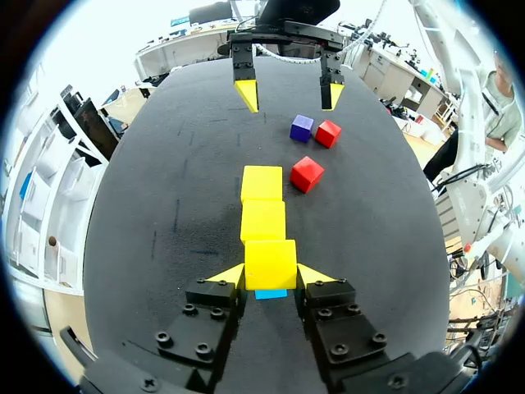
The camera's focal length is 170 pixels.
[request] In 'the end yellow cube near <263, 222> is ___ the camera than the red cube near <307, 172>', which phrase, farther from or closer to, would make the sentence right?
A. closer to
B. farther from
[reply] A. closer to
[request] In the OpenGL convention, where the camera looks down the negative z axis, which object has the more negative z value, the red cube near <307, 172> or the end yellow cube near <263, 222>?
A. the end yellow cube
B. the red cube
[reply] B. the red cube
